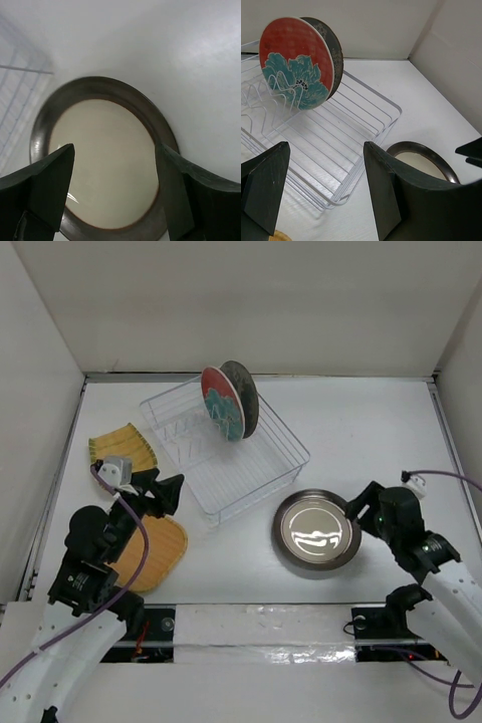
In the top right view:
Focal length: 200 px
> How far the fingers are from the teal flower at [296, 60] (centimetres)? Answer in JSON.
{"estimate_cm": 35.1}
> Camera distance of the dark plate at [333, 49] (centimetres)? Answer in JSON.
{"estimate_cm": 41.0}
> What's the left-right separation from the fingertips to the dark plate at [333, 49] (centimetres)? Answer in JSON. Count right as positive.
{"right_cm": 0.8}
